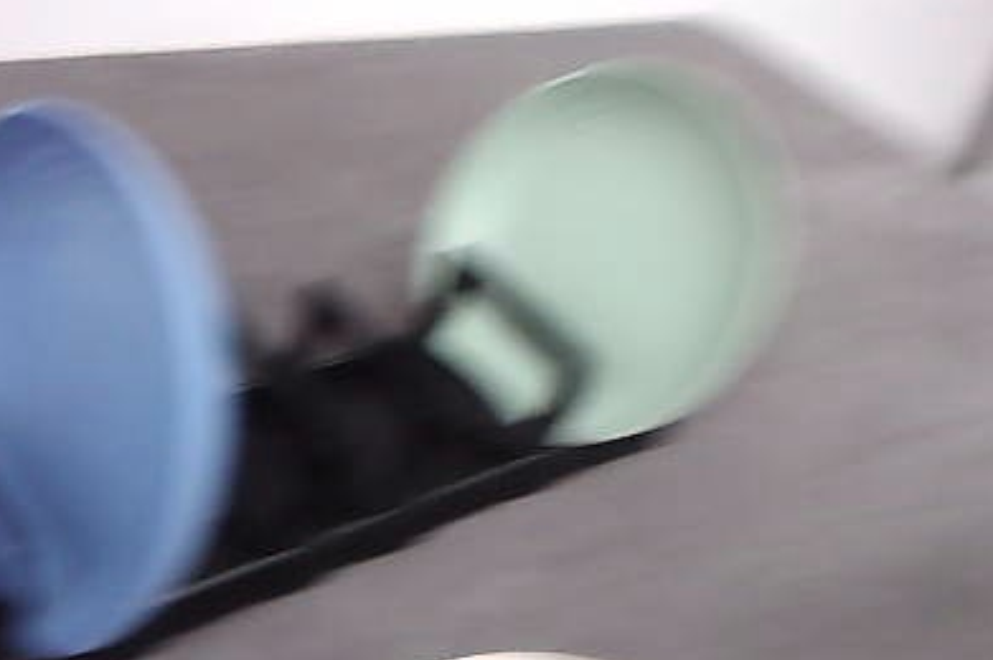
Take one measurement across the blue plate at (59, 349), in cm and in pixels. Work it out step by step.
Physical size ≈ 19.3 cm
Edges: (26, 106), (104, 644)
Size in pixels = √((104 - 26)² + (644 - 106)²) = 544 px
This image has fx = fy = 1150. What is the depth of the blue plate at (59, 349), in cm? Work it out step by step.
Distance from the camera = focal length · physical size / size in pixels = 1150 · 19.3 / 544 = 40.8 cm
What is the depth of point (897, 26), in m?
1.362
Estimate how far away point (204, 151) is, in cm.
75.1
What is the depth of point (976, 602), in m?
0.598
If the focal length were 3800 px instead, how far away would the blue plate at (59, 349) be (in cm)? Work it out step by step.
Distance from the camera = focal length · physical size / size in pixels = 3800 · 19.3 / 544 = 134.8 cm
